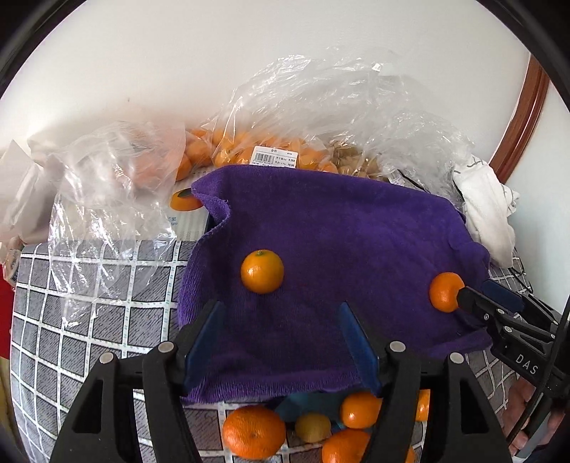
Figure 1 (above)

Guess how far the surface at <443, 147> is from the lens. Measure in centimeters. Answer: 27.5 cm
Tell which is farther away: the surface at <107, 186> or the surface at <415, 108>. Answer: the surface at <415, 108>
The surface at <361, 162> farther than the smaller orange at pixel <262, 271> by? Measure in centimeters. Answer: 11.2 cm
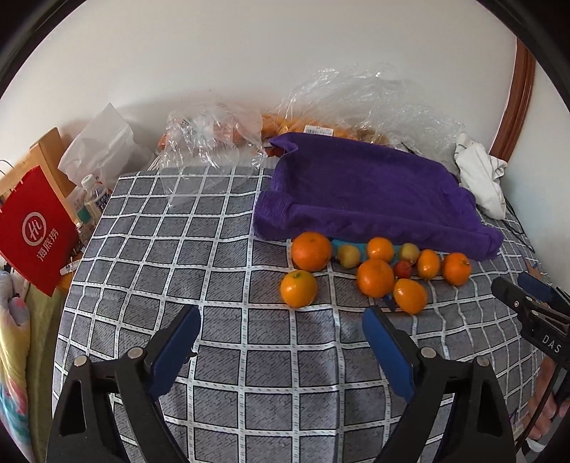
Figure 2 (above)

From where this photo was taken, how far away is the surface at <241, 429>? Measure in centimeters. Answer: 12.7 cm
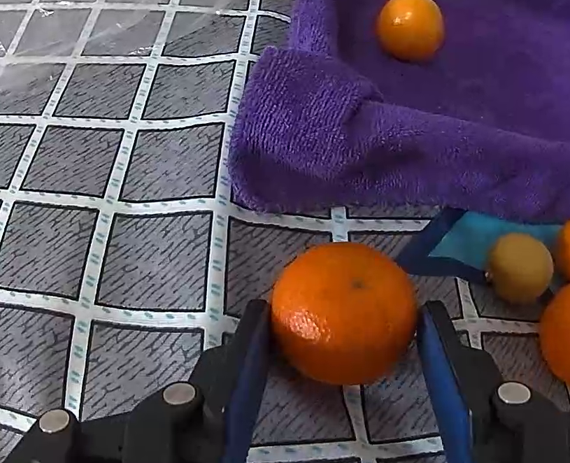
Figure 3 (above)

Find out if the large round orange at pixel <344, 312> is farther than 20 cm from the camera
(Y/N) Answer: N
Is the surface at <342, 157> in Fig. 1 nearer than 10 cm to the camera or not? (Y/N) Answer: N
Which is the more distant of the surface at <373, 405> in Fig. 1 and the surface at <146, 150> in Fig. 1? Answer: the surface at <146, 150> in Fig. 1
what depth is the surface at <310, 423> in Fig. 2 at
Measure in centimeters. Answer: 13.1 cm
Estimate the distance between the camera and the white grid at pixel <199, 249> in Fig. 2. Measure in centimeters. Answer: 23.2 cm
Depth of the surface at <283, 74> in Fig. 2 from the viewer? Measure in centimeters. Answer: 37.0 cm
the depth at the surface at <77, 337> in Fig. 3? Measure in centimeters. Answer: 11.8 cm
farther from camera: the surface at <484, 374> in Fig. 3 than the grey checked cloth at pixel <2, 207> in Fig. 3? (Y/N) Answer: N
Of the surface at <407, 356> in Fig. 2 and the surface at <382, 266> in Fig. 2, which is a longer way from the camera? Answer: the surface at <382, 266> in Fig. 2
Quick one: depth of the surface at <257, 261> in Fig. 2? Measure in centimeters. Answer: 22.0 cm
